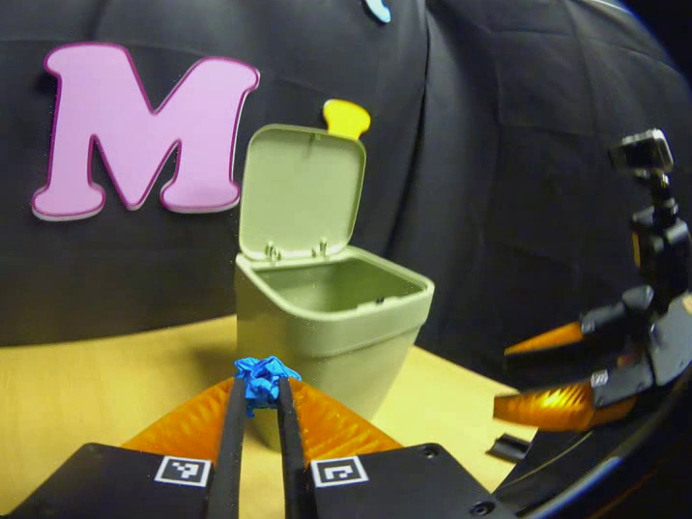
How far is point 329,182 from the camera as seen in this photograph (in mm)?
447

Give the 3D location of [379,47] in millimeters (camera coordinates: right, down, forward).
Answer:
(132, -596, 618)

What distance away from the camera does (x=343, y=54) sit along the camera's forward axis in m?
0.542

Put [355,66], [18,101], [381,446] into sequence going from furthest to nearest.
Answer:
[355,66], [18,101], [381,446]

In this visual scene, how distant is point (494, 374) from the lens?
2.721ft

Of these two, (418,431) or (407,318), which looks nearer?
(407,318)

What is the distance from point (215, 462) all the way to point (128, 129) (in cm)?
45.1

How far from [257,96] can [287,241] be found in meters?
0.296

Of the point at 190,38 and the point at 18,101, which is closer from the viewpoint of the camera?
the point at 18,101

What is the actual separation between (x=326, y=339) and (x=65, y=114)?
445mm

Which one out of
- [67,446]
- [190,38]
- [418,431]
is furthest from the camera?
[418,431]

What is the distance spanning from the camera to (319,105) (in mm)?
550

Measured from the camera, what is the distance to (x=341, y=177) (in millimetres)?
458

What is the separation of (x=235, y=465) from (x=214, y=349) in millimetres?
572

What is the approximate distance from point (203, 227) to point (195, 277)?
11.8cm

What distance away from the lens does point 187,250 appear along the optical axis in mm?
503

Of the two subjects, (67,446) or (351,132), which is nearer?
(67,446)

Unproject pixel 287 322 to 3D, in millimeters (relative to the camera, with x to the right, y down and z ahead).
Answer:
(-51, 65, 271)

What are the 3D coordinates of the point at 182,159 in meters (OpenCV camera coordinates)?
(-0.243, -0.176, 0.402)

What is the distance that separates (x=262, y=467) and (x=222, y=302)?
0.395 meters

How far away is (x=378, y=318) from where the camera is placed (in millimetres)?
302

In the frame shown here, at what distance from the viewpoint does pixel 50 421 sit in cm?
23.7

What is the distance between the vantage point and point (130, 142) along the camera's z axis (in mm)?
326
